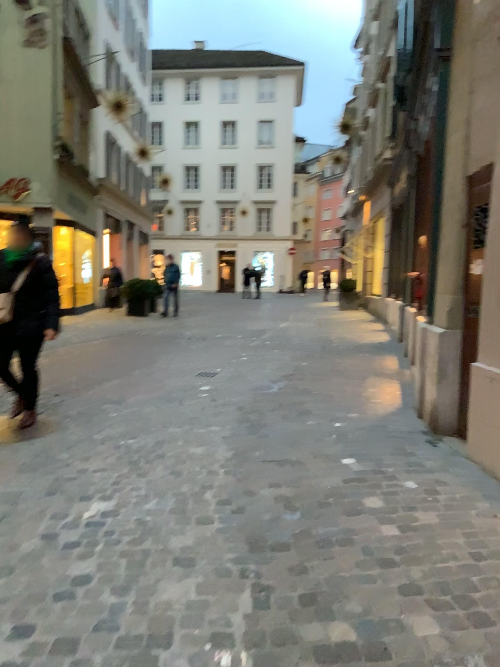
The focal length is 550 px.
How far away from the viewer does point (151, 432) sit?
423 centimetres

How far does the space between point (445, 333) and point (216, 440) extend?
184 cm

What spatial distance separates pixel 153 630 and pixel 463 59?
3.82 meters

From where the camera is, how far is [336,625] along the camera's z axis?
75.6 inches

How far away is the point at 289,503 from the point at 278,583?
0.76 metres

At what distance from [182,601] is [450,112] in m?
3.58

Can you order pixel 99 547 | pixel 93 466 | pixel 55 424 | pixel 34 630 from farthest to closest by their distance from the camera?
pixel 55 424
pixel 93 466
pixel 99 547
pixel 34 630

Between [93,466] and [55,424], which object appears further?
[55,424]

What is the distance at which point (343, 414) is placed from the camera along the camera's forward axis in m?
4.67

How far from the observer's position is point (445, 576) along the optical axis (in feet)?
7.19

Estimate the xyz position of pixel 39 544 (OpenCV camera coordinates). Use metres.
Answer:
(-0.97, 1.00, 2.55)

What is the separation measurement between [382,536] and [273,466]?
106 centimetres

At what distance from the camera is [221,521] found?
2.73 meters

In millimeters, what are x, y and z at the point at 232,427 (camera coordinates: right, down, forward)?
(-135, 796, 4363)

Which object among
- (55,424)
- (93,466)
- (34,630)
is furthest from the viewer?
(55,424)

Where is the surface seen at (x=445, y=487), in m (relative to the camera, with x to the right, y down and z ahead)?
(1.08, 0.89, 3.05)

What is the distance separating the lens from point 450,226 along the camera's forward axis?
155 inches

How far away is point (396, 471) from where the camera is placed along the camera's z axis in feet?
10.8

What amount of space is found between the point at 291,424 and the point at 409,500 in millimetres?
1599

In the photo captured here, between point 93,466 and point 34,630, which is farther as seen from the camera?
point 93,466

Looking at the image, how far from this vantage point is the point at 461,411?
12.2 feet

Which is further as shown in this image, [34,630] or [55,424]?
[55,424]

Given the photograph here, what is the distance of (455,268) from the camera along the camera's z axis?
389cm
